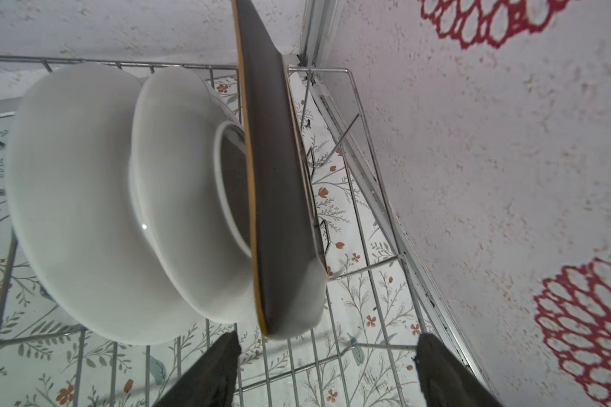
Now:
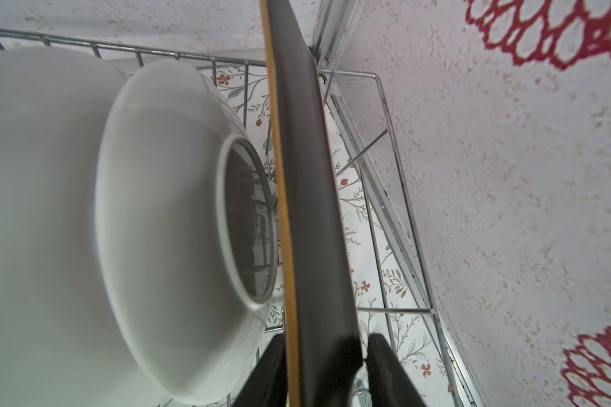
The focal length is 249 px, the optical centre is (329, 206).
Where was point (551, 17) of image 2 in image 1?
[483, 6]
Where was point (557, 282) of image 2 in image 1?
[520, 234]
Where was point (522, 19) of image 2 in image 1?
[462, 10]
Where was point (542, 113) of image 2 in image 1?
[488, 86]
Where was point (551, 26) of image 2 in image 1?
[484, 14]
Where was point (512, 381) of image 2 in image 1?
[498, 337]
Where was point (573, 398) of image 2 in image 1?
[547, 341]
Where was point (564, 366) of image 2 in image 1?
[536, 312]
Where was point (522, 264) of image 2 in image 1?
[491, 223]
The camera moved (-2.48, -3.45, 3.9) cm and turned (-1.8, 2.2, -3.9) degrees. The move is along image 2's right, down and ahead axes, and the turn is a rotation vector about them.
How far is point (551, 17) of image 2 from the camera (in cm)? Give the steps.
Same point in image 1: (483, 6)
Lens distortion: small, but non-square pixels can throw off triangulation
Depth by eye ≈ 18.9 cm
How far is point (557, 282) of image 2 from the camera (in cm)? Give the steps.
Same point in image 1: (520, 234)
Lens distortion: small
With the camera's turn undone = (520, 234) rotated by (1.8, -2.2, 3.9) degrees = (503, 238)
Disparity in x = 503 − 557 = -54 px
Pixels from centre = 503 − 329 = 174 px
Depth = (focal length × move right − pixels from centre × move ahead) / disparity = (249 × (-2.48) − 174 × 3.9) / (-54) = (-617.52 − 678.6) / (-54) = -1296.12 / (-54) = 24.0 cm
